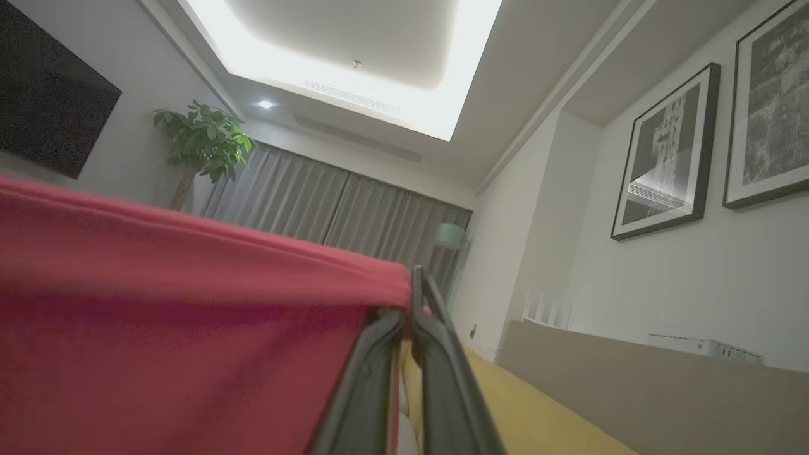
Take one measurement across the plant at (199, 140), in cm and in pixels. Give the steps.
Physical size ≈ 57.8 cm
Opposite edges: (189, 167), (213, 108)
Size in pixels = sqrt((213 - 189)^2 + (167 - 108)^2) = 64 px
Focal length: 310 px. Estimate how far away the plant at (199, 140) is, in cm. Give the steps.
Distance = focal length * physical size / size in pixels = 310 * 57.8 / 64 = 280.0 cm
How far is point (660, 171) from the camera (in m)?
1.184
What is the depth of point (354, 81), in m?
2.806
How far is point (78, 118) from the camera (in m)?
1.879
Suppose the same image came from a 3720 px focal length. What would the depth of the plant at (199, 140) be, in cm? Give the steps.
Distance = focal length * physical size / size in pixels = 3720 * 57.8 / 64 = 3359.6 cm
